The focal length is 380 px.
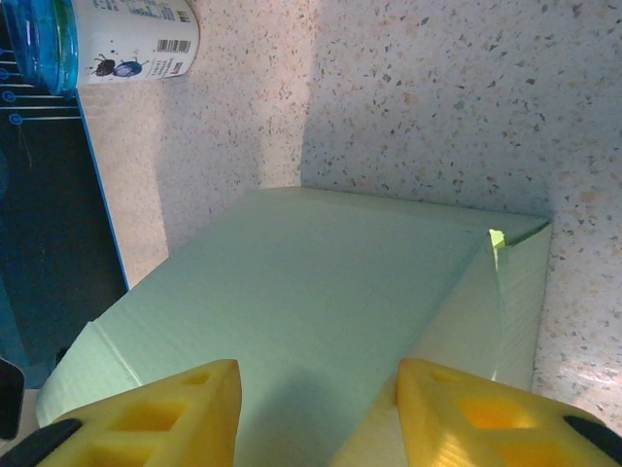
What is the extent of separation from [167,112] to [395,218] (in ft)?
1.045

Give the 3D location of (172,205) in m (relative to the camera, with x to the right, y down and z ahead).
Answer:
(-0.156, -0.035, 0.423)

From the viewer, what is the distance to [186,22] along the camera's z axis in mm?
285

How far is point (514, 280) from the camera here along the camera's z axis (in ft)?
0.422

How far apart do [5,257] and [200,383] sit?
72.1 centimetres

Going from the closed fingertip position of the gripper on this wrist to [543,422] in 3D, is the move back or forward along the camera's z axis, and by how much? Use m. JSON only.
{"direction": "back", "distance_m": 0.032}

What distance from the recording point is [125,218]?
1.918 feet

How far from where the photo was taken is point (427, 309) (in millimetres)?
102

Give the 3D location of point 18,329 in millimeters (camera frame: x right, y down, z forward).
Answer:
(-487, 152, 624)

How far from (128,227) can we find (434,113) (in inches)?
21.05

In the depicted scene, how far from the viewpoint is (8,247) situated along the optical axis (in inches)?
24.34

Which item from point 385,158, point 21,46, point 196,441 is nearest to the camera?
point 196,441

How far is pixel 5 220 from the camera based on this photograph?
61.8cm

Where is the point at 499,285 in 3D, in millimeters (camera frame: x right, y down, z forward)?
(60, 16, 122)

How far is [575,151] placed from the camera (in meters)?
0.130

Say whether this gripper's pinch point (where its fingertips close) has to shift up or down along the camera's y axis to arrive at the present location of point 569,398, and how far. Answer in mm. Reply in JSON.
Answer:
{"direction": "down", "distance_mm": 29}

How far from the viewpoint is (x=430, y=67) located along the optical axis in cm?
16.2

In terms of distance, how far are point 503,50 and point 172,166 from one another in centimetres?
33.9

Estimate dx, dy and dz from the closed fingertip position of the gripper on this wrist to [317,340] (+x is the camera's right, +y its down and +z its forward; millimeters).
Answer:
(0, -6, 15)

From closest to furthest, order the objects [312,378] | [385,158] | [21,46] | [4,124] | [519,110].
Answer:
[312,378], [519,110], [385,158], [21,46], [4,124]

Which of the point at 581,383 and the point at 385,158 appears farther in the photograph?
the point at 385,158

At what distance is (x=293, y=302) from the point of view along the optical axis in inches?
4.89

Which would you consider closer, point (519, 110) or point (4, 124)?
point (519, 110)

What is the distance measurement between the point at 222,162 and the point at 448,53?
0.686 ft

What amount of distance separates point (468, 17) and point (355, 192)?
9.6 cm

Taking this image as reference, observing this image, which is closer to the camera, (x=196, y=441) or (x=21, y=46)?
(x=196, y=441)

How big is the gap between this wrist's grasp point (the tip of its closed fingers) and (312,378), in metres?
0.006
